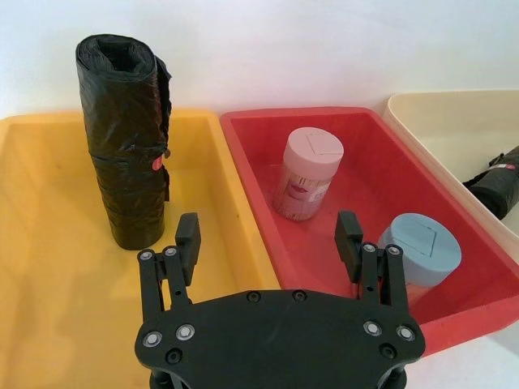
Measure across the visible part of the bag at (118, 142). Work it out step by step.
True size ≈ 5.0 cm
Edges: (88, 146), (168, 136)
Size in the image = √((168 − 88)² + (146 − 136)²) = 81 px
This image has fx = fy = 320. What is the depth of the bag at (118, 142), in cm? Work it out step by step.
Depth = focal length × true size / size in the image = 320 × 5.0 / 81 = 19.8 cm
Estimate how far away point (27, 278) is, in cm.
23.9
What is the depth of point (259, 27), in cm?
28.0
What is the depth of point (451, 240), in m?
0.236
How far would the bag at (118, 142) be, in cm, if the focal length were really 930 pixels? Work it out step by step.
Depth = focal length × true size / size in the image = 930 × 5.0 / 81 = 57.4 cm
